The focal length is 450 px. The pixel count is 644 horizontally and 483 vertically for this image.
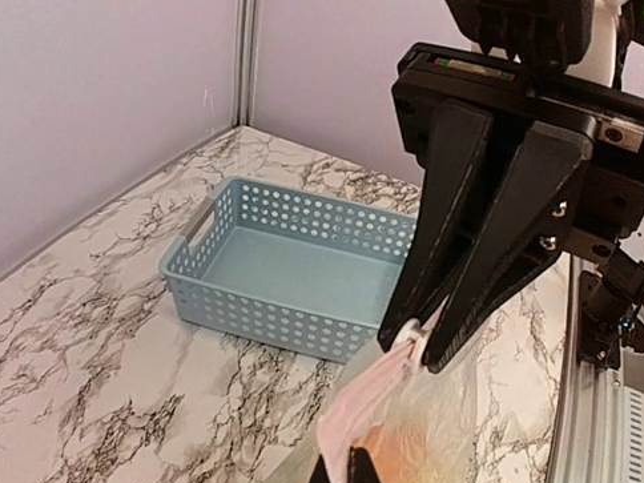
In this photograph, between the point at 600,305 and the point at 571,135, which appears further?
the point at 600,305

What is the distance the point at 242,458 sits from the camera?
1.284 ft

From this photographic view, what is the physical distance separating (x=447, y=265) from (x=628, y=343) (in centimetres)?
59.5

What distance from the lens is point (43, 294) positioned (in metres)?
0.508

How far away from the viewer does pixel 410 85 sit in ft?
0.474

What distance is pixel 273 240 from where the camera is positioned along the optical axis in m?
0.644

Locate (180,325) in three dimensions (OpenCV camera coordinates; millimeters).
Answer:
(-167, 99, 507)

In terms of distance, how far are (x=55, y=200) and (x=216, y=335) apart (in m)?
0.335

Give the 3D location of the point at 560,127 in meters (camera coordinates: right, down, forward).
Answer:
(0.073, -0.035, 0.121)

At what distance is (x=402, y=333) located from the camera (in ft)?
0.414

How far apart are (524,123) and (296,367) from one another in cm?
40.5

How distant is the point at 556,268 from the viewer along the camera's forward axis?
67.1 cm

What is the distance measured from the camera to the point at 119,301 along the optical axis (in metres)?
0.521

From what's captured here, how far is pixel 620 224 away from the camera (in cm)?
14.4

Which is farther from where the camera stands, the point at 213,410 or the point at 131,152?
the point at 131,152

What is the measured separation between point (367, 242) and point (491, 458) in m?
0.329

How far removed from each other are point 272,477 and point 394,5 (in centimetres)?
72.0

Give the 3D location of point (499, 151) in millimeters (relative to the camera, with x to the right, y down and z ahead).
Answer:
(59, -30, 140)

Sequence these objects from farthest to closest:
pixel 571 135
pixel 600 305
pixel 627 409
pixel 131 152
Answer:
pixel 131 152 → pixel 600 305 → pixel 627 409 → pixel 571 135

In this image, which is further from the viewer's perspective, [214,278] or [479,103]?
[214,278]

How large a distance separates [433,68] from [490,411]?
0.428 meters

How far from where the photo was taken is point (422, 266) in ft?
0.421

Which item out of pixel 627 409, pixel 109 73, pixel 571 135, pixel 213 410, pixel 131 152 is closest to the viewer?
pixel 571 135
